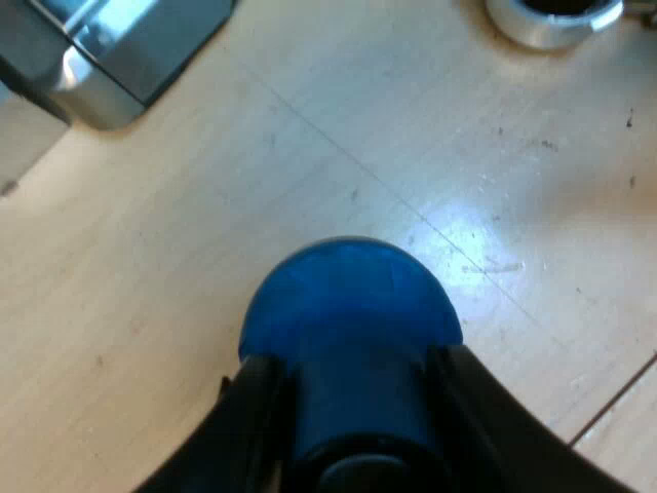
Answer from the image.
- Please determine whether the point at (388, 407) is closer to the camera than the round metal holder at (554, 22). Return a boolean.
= True
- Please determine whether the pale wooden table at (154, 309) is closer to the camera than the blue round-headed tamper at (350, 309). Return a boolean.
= False
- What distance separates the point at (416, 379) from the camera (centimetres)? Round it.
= 10
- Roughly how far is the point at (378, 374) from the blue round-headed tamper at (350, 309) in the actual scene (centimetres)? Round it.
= 3
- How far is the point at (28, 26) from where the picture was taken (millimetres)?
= 241
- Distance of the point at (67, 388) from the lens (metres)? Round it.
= 0.29
